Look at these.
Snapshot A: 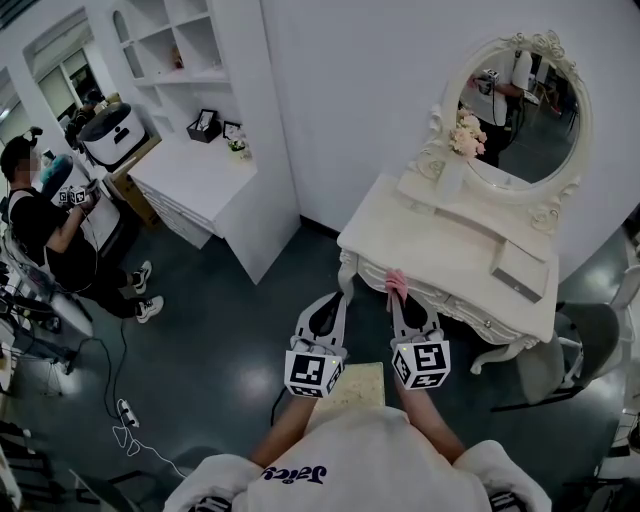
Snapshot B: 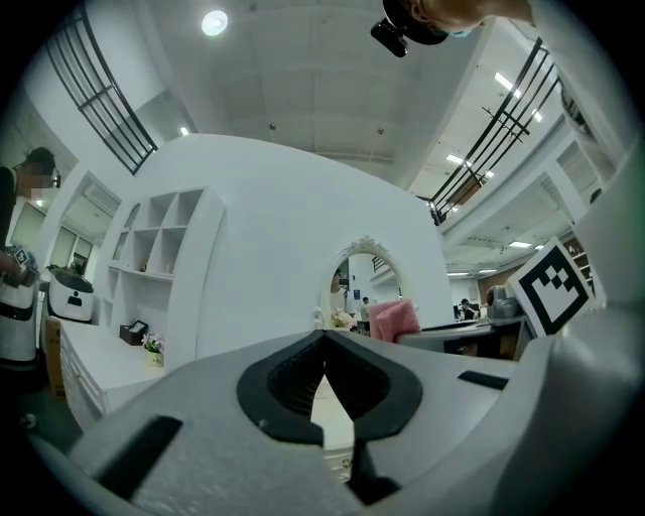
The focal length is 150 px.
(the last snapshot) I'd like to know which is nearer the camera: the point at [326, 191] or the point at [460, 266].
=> point at [326, 191]
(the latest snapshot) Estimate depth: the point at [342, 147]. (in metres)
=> 3.99
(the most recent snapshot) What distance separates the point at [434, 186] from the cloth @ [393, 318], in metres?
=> 5.90
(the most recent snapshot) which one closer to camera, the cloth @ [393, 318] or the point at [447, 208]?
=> cloth @ [393, 318]
